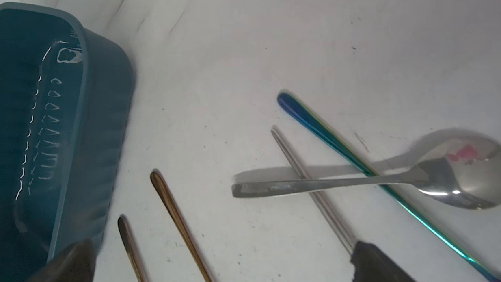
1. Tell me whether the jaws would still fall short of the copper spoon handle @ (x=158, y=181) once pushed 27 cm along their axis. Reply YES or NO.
NO
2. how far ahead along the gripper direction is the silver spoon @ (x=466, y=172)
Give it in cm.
6.2
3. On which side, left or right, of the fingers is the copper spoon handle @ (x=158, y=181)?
left
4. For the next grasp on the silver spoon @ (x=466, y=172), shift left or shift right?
right
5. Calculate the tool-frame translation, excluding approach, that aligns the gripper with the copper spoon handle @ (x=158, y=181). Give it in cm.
5.8 to the left and 7.8 down
